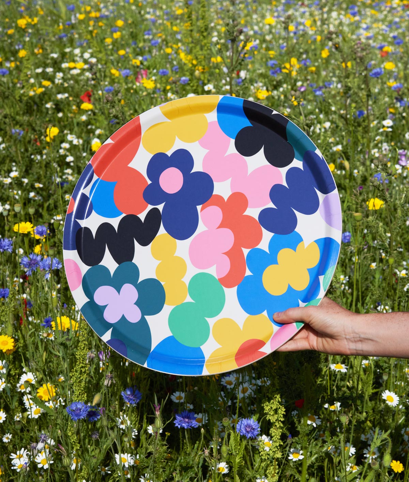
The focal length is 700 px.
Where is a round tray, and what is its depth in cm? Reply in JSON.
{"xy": [200, 234], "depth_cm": 95.9}
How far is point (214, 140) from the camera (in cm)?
96.0
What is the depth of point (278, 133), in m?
0.938
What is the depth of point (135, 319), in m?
0.931
